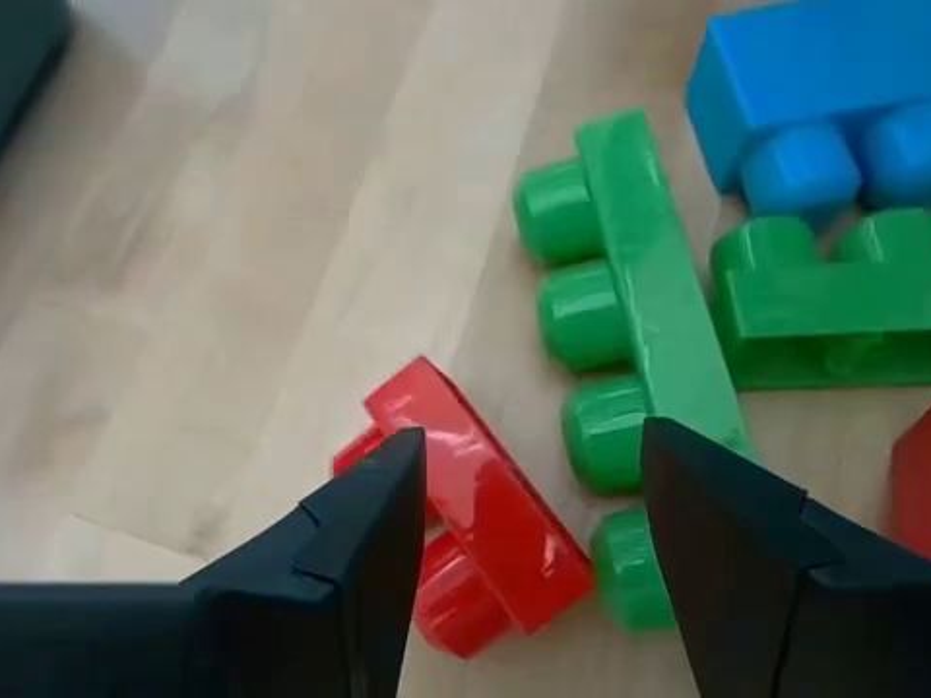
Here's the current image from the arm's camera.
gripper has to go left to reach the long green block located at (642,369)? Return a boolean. False
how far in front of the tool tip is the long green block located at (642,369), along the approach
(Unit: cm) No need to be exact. 3
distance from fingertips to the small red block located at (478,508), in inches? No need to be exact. 1
